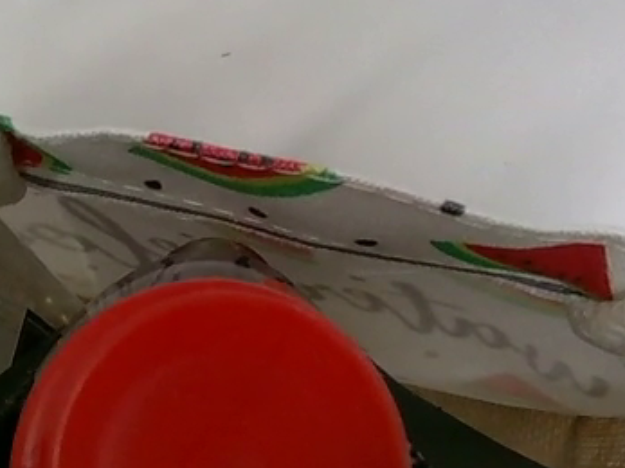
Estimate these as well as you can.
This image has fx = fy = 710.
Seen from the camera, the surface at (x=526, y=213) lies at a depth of 27.2 cm.
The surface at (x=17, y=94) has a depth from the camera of 27.1 cm.
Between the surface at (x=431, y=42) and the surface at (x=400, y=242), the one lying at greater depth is the surface at (x=431, y=42).
